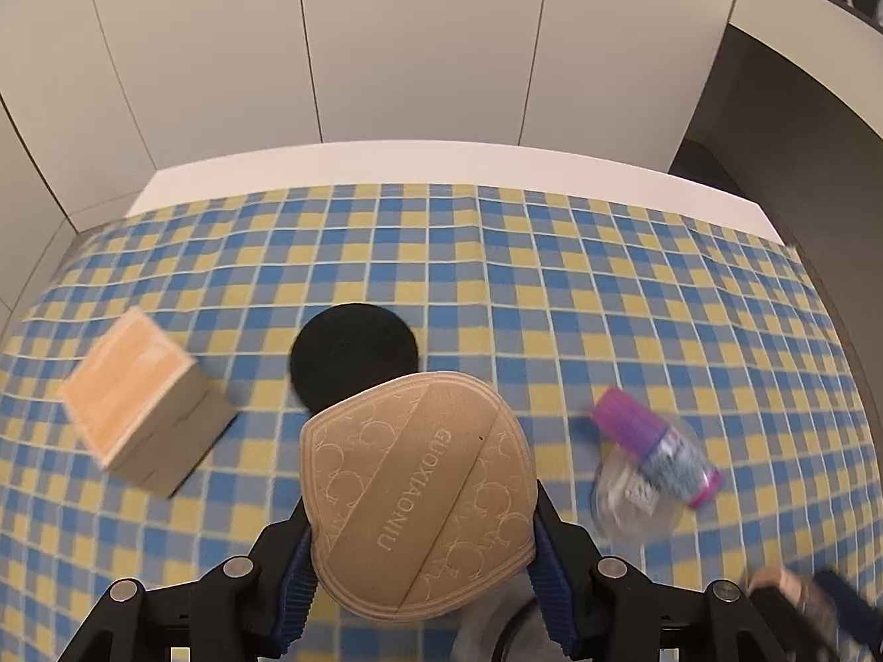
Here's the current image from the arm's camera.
Q: For a two-finger grasp, how wide is the beige oval pouch located at (415, 471)? Use m.
A: ~0.058 meters
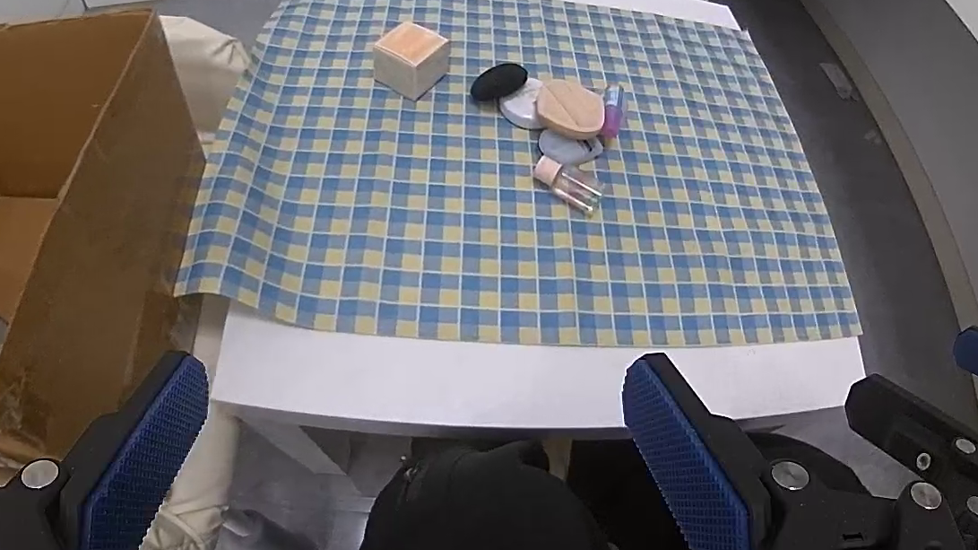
Q: For a two-finger grasp, how wide is the small tan box located at (409, 56)? Use m.
A: ~0.069 meters
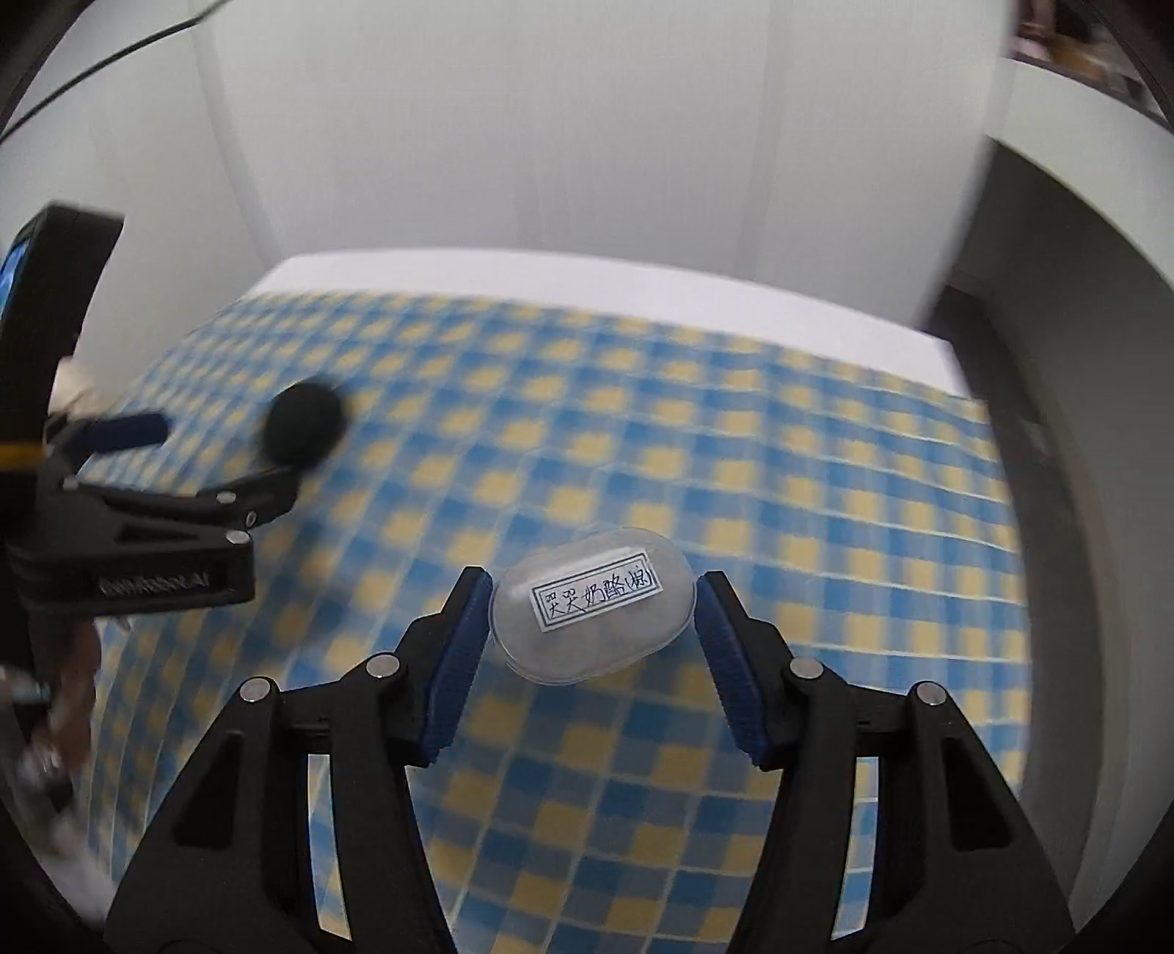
Q: For a two-finger grasp, how wide is the handwritten label? Use m.
A: ~0.012 meters
